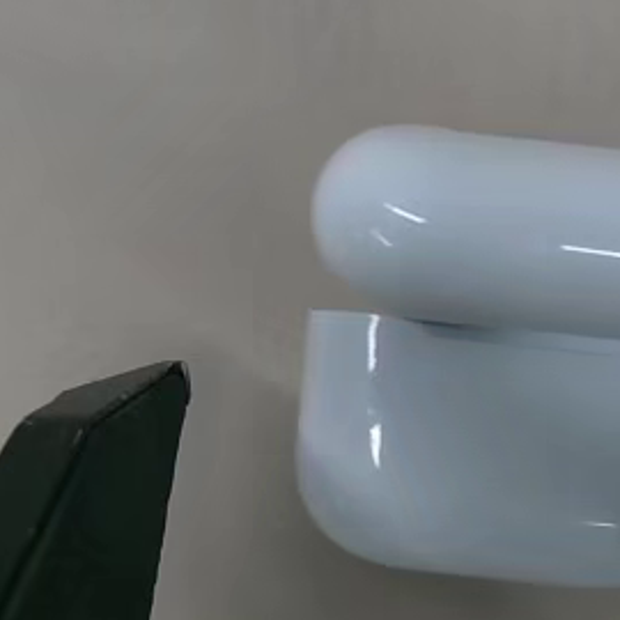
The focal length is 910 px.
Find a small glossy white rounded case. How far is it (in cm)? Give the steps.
Location: (515, 423)
Edge pixels: (503, 576), (552, 143)
Apparent span = sqrt((552 - 503)**2 + (576 - 143)**2) = 436 px
Physical span ~ 4.6 cm
Depth = focal length * physical span / apparent span = 910 * 4.6 / 436 = 9.6 cm
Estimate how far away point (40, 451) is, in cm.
7.2
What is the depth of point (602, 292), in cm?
9.1
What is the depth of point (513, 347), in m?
0.098
